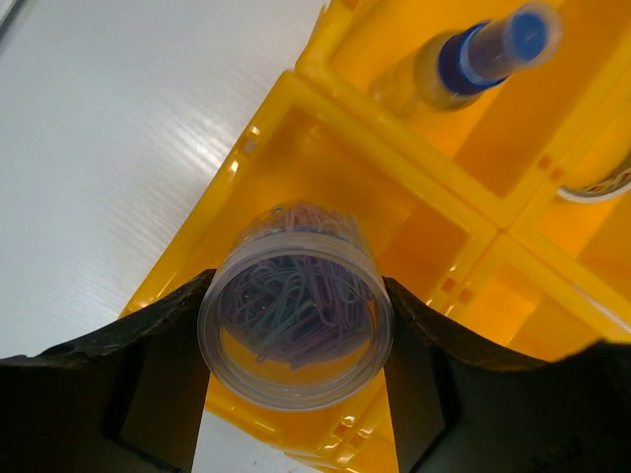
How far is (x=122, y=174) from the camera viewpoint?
227 mm

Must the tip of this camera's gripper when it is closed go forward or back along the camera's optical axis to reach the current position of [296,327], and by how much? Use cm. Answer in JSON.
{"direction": "back", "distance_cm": 2.9}

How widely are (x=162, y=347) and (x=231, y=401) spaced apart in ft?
0.472

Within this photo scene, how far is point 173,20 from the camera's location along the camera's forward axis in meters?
0.215

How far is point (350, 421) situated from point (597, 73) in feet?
0.650

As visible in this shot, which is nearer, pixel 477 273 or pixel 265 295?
pixel 265 295

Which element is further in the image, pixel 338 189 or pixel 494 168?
pixel 338 189

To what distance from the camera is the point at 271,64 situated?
0.226 metres

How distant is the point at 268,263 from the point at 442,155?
102 millimetres

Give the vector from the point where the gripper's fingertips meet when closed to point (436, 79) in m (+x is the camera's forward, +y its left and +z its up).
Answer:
(0.001, -0.053, 0.079)

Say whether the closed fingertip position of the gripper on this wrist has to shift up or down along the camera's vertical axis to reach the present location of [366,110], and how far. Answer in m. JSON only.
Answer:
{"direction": "up", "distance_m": 0.072}

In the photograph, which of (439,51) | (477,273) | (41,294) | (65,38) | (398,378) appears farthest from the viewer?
(41,294)

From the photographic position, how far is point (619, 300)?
0.649 feet

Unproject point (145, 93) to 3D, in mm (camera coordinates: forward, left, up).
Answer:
(220, 97, 84)

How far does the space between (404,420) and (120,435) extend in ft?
0.227

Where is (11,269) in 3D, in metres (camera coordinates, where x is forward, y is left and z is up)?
(0.229, 0.182, -0.018)

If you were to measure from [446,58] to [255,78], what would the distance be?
0.123 metres

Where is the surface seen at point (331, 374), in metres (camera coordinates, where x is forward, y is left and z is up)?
(0.123, -0.005, -0.043)

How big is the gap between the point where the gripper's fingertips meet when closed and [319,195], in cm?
10.2

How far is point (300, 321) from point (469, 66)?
10.4cm

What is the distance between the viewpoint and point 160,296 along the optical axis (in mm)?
166

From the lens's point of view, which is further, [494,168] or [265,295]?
[494,168]

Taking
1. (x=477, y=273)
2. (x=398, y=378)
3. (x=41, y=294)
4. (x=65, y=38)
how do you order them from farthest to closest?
(x=41, y=294), (x=65, y=38), (x=477, y=273), (x=398, y=378)

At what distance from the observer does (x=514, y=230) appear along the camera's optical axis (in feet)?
0.595

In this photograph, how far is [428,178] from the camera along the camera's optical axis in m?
0.173

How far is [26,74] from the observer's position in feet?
0.691

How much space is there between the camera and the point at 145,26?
214mm
